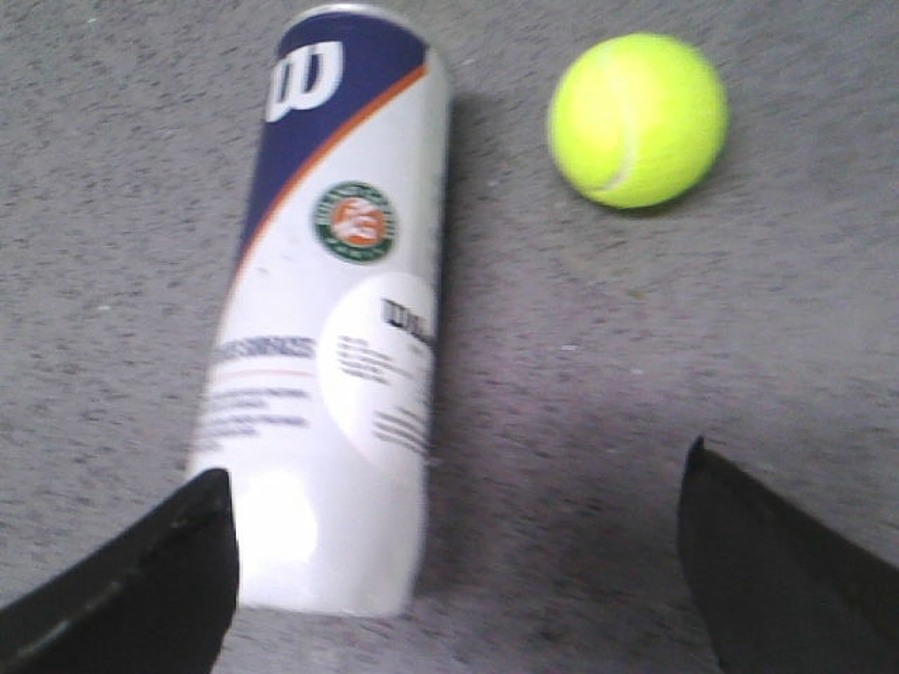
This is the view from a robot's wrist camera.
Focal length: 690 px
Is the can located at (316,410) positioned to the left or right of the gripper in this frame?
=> left
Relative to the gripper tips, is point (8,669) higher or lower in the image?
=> lower
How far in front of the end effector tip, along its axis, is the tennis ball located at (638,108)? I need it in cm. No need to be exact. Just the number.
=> 16
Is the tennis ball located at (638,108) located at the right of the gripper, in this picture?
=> yes
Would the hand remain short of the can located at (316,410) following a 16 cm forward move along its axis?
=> no
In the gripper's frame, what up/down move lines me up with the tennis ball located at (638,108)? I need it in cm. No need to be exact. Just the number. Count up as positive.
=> 5
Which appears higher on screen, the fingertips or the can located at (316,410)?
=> the can located at (316,410)
